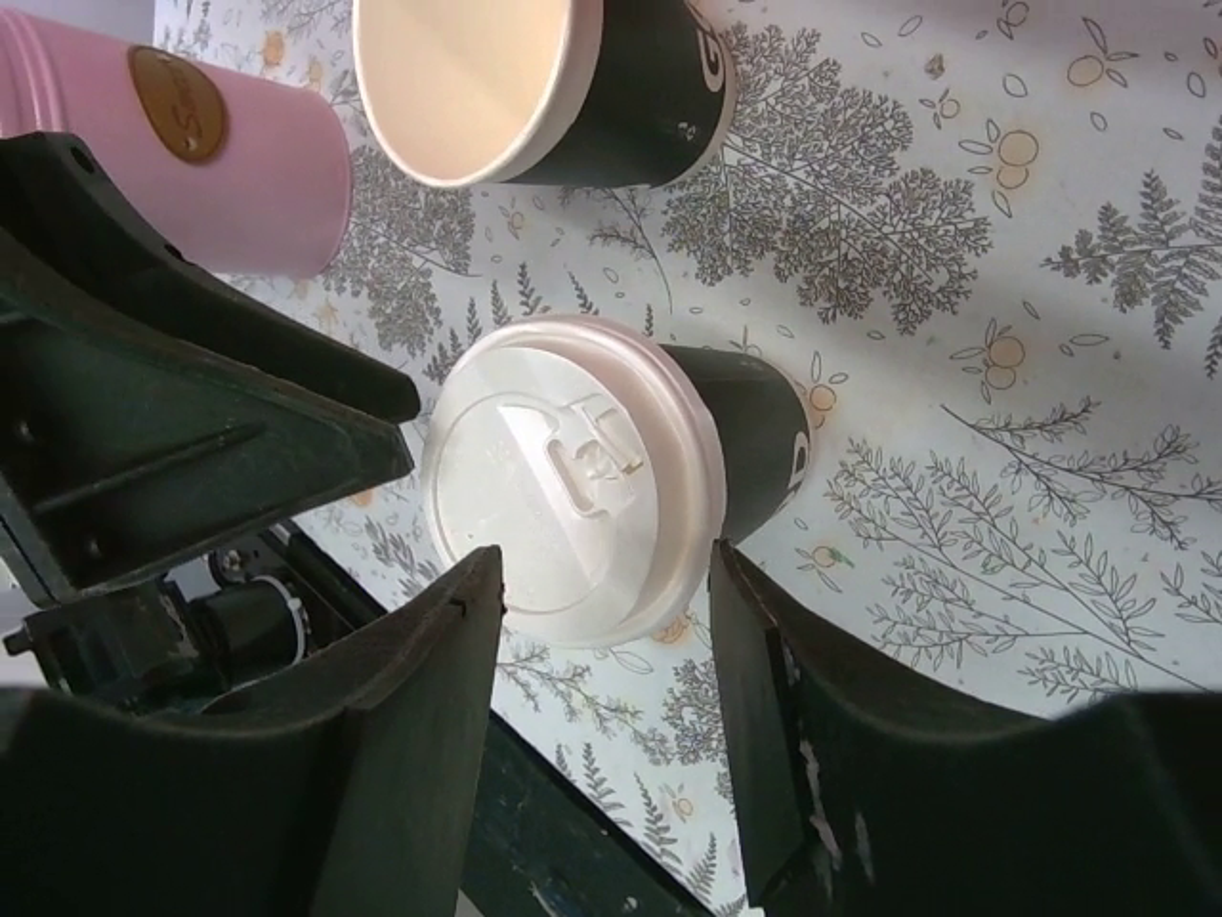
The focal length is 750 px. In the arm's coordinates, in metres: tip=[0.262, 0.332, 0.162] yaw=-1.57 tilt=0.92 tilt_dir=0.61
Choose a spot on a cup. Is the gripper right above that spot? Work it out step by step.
Cup: pixel (592, 94)
Spot straight below the gripper: (683, 534)
Offset right in the picture ~ -0.045 m
Offset up in the picture ~ 0.110 m
Picture right, in the arm's axes = (cos(yaw), sin(yaw)) = (cos(-1.57), sin(-1.57)) = (0.001, -1.000)
Picture up, in the arm's axes = (-sin(yaw), cos(yaw)) = (1.000, 0.001)
Move = offset right * picture right + offset up * picture up = -0.045 * (0.001, -1.000) + 0.110 * (1.000, 0.001) = (0.110, 0.045) m
Target = tip + move = (0.262, 0.332) + (0.110, 0.045) = (0.372, 0.377) m
Length of the move = sqrt(0.110**2 + 0.045**2) = 0.119 m
Lined up (within 0.02 m)? 0.119 >= 0.02, so no
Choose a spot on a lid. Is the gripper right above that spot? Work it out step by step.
Lid: pixel (537, 469)
Spot straight below the gripper: (683, 534)
Offset right in the picture ~ -0.037 m
Offset up in the picture ~ 0.013 m
Picture right, in the arm's axes = (cos(yaw), sin(yaw)) = (cos(-1.57), sin(-1.57)) = (0.001, -1.000)
Picture up, in the arm's axes = (-sin(yaw), cos(yaw)) = (1.000, 0.001)
Move = offset right * picture right + offset up * picture up = -0.037 * (0.001, -1.000) + 0.013 * (1.000, 0.001) = (0.013, 0.037) m
Target = tip + move = (0.262, 0.332) + (0.013, 0.037) = (0.275, 0.369) m
Length of the move = sqrt(0.013**2 + 0.037**2) = 0.039 m
Lined up (within 0.02 m)? 0.039 >= 0.02, so no
